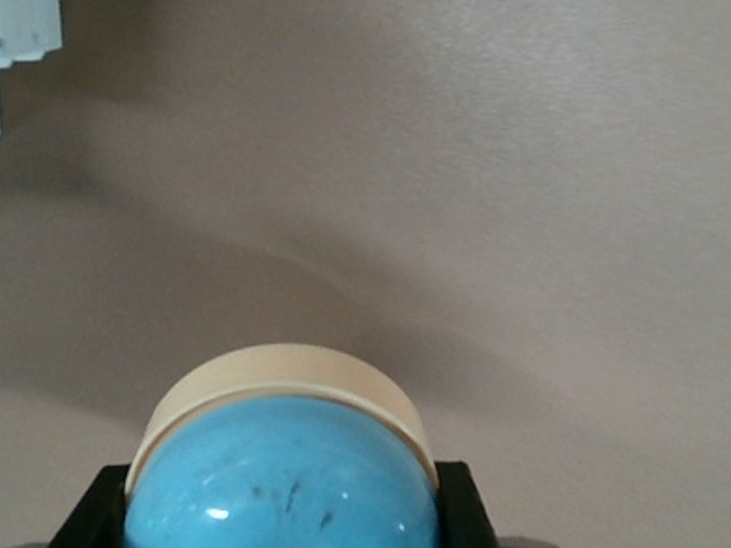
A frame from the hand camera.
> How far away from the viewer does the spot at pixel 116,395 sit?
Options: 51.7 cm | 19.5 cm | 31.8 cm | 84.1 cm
19.5 cm
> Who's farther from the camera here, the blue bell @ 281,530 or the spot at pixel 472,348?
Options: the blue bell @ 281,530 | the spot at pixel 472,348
the spot at pixel 472,348
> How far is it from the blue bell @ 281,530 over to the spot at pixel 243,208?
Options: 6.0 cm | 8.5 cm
8.5 cm
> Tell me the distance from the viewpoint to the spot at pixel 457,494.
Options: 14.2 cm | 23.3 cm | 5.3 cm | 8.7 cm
14.2 cm
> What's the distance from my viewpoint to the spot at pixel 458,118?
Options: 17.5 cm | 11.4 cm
17.5 cm
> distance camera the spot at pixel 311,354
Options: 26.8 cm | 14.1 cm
14.1 cm
